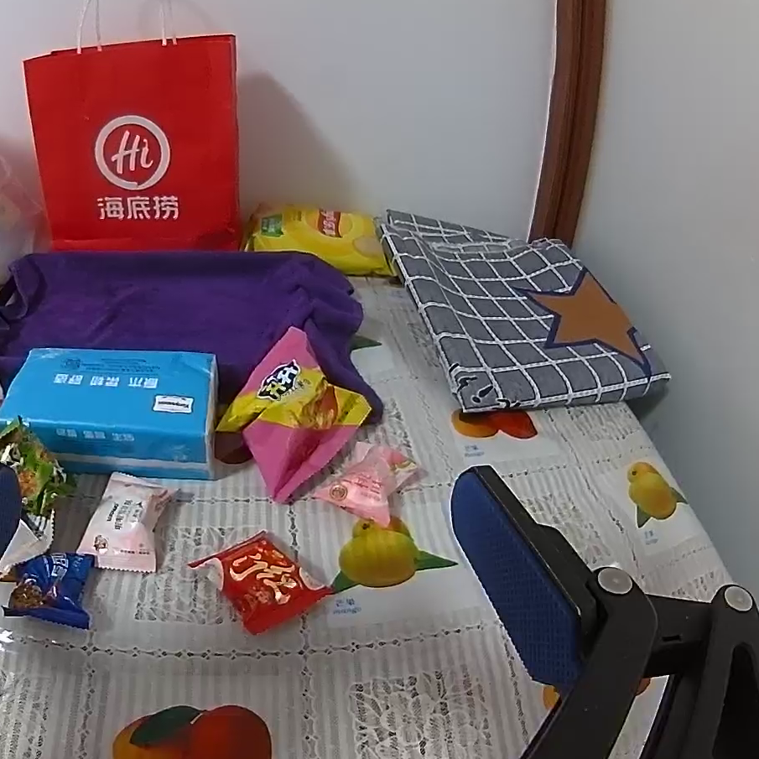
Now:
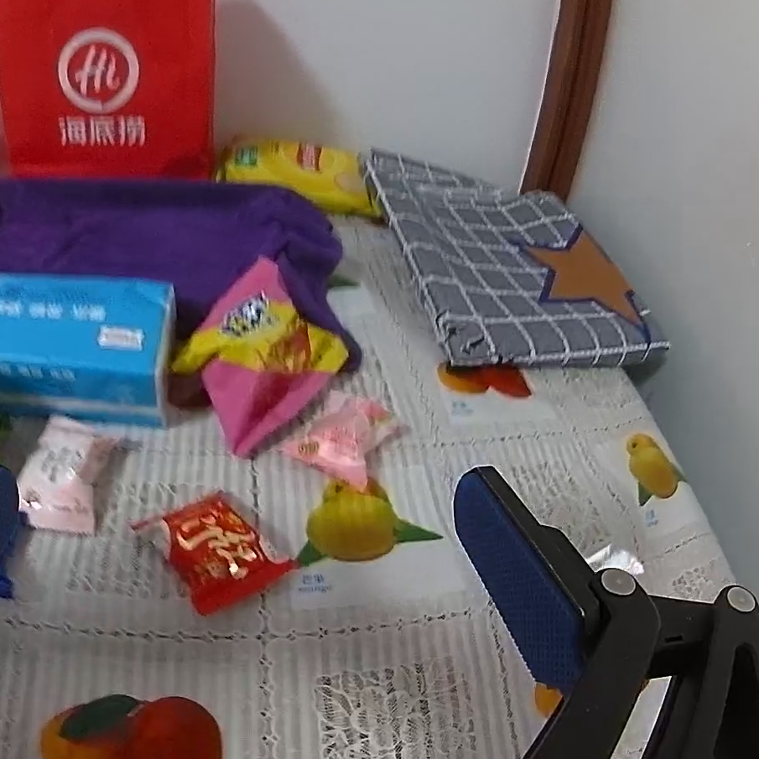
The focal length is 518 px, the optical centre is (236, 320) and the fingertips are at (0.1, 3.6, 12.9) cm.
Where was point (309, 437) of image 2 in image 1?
[338, 483]
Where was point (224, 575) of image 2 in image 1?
[270, 601]
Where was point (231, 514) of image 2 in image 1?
[274, 551]
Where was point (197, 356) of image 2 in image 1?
[239, 418]
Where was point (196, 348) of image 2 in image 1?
[238, 411]
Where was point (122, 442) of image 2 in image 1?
[176, 494]
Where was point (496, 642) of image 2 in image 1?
[506, 651]
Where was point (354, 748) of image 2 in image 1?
[384, 744]
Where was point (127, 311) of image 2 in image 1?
[175, 380]
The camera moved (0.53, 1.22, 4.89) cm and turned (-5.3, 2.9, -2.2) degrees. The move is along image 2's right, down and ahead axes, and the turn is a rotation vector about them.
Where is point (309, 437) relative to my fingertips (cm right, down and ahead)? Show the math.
Match in image 1: (338, 483)
Lens distortion: small
With the camera's turn undone = (338, 483) rotated by (5.3, -2.9, 2.2) degrees = (304, 434)
Parallax in x = 304 − 309 = -5 px, too small to triangulate
Estimated depth ≈ 29.3 cm
Right of the camera ≈ 4.2 cm
Down from the camera ≈ 6.8 cm
Offset = (right, down, depth) − fingertips = (4.2, 6.8, 29.3) − (0.1, 3.6, 12.9) = (4.1, 3.2, 16.4) cm
Is that point where the fingertips would close? no
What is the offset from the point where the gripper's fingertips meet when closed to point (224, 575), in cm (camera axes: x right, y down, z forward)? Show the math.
Match in image 1: (270, 601)
Lens distortion: too large to triangulate
Estimated depth ≈ 22.3 cm
Right of the camera ≈ -0.6 cm
Down from the camera ≈ 12.0 cm
Offset = (right, down, depth) − fingertips = (-0.6, 12.0, 22.3) − (0.1, 3.6, 12.9) = (-0.7, 8.4, 9.4) cm
Is that point where the fingertips would close? no
